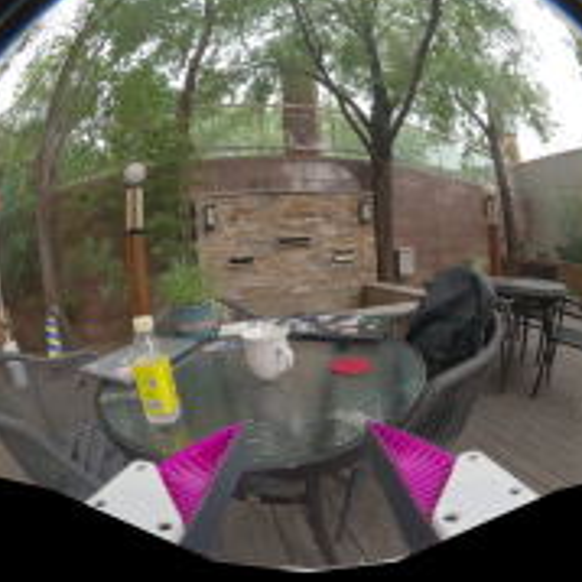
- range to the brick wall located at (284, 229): 3.848m
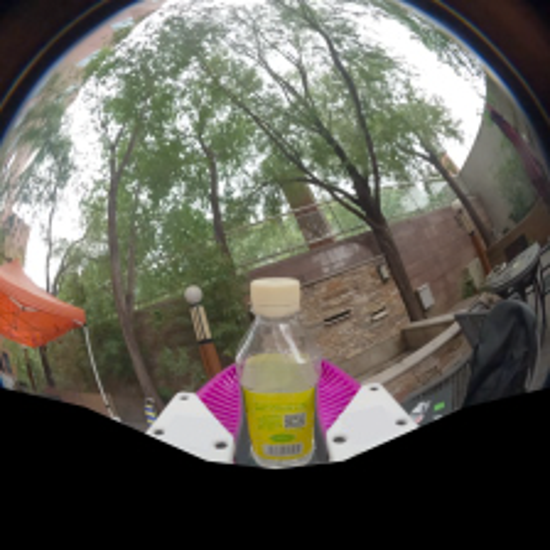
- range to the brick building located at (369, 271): 3.566m
